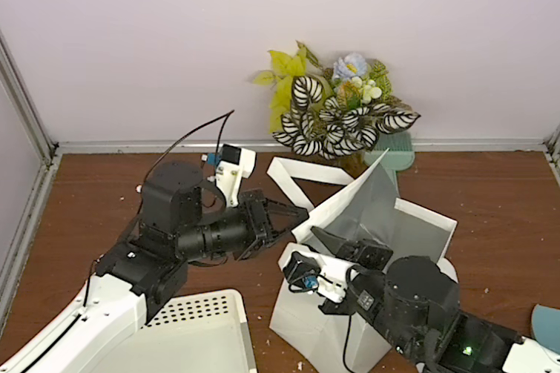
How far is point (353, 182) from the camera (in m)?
0.77
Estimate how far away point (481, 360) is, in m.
0.54
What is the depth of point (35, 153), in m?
1.25
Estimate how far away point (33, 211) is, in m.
1.18
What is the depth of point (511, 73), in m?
1.11
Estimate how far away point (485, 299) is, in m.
0.99
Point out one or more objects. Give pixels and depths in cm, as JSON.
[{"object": "artificial potted plant", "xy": [339, 110], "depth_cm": 94.7}, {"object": "green small scoop", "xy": [398, 155], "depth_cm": 121.2}]
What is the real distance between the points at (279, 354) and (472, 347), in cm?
43.7
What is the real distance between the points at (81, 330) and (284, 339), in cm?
47.2
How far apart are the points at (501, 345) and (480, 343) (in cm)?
2.0
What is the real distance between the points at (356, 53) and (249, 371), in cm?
58.7
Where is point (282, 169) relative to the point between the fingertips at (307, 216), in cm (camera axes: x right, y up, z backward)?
-3.3, 6.6, -3.6
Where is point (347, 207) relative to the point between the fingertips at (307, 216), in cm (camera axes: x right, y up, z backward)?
6.3, 1.2, -5.9
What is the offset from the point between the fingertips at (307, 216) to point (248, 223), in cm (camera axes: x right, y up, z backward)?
-7.7, -0.5, 7.2
